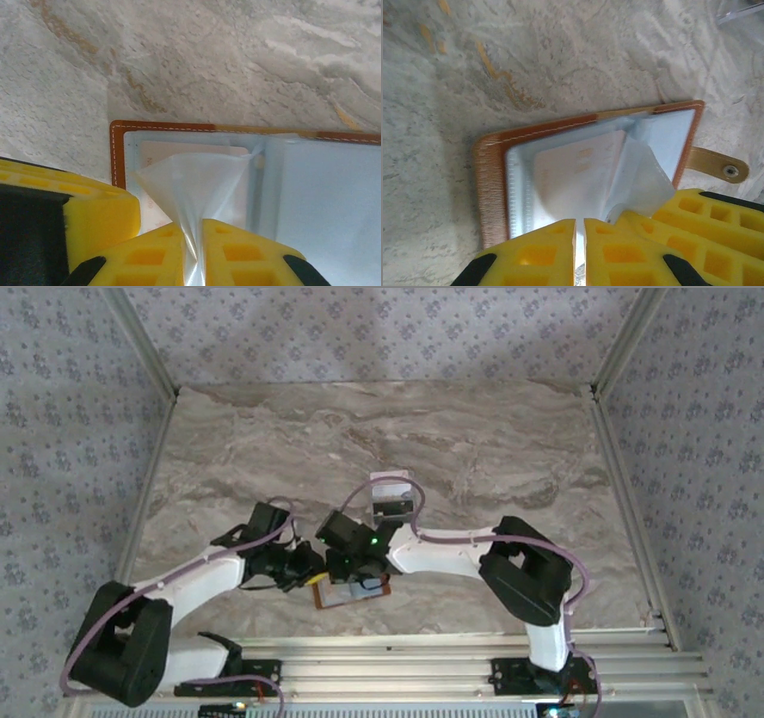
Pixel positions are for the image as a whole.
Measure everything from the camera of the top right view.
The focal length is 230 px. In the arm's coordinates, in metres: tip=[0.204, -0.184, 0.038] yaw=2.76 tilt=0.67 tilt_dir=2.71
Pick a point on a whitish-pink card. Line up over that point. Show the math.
Whitish-pink card: at (576, 170)
Where the gripper would land: (546, 197)
Gap right in the picture ~ 0.018 m
Gap up in the picture ~ 0.008 m
Picture right, in the arm's axes = (cos(yaw), sin(yaw)) = (cos(2.76), sin(2.76)) = (-0.928, 0.372)
Picture up, in the arm's axes = (-sin(yaw), cos(yaw)) = (-0.372, -0.928)
Move = gap right * picture right + gap up * picture up = 0.018 * (-0.928, 0.372) + 0.008 * (-0.372, -0.928) = (-0.020, -0.001) m
Target = tip + move = (0.204, -0.184) + (-0.020, -0.001) = (0.184, -0.185) m
Distance to move = sqrt((-0.020)**2 + (-0.001)**2) = 0.02002 m
Lined up before moving (within 0.02 m)? 0.02002 >= 0.02, so no
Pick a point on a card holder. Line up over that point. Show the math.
Card holder: at (490, 178)
Where the gripper would land: (546, 197)
Gap right in the picture ~ -0.022 m
Gap up in the picture ~ 0.021 m
Picture right, in the arm's axes = (cos(yaw), sin(yaw)) = (cos(2.76), sin(2.76)) = (-0.928, 0.372)
Picture up, in the arm's axes = (-sin(yaw), cos(yaw)) = (-0.372, -0.928)
Move = gap right * picture right + gap up * picture up = -0.022 * (-0.928, 0.372) + 0.021 * (-0.372, -0.928) = (0.013, -0.028) m
Target = tip + move = (0.204, -0.184) + (0.013, -0.028) = (0.217, -0.212) m
Distance to move = sqrt(0.013**2 + (-0.028)**2) = 0.031 m
Lined up before moving (within 0.02 m)? 0.031 >= 0.02, so no
